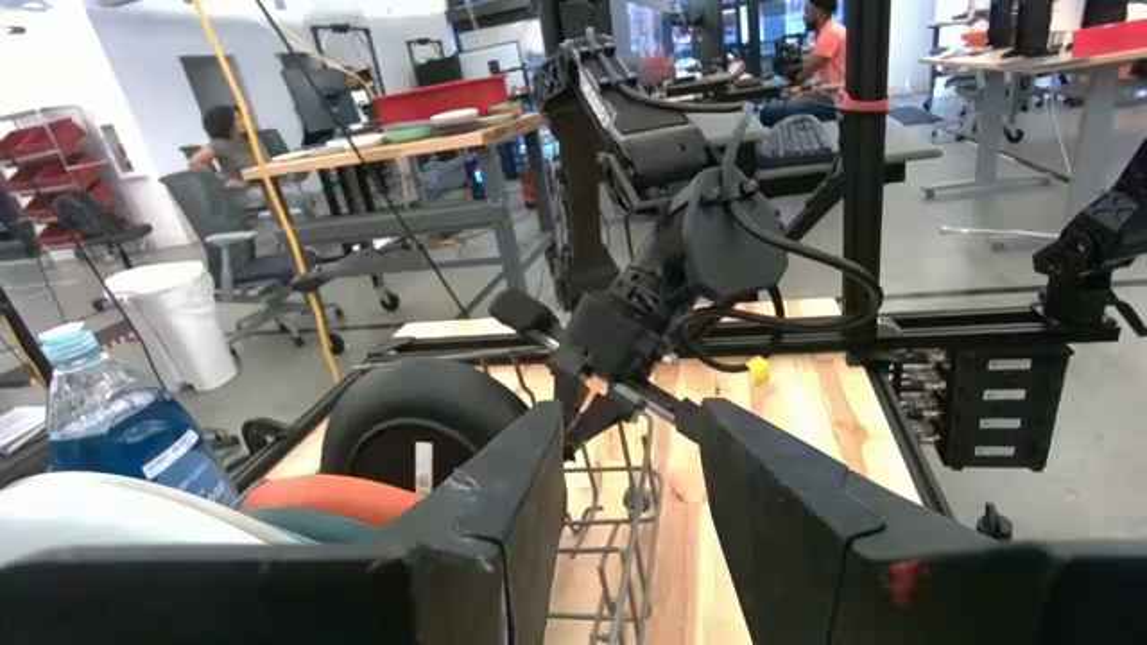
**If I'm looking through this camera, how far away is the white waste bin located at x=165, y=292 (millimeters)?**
2394mm.

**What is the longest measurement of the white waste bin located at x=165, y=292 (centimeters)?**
59.9cm.

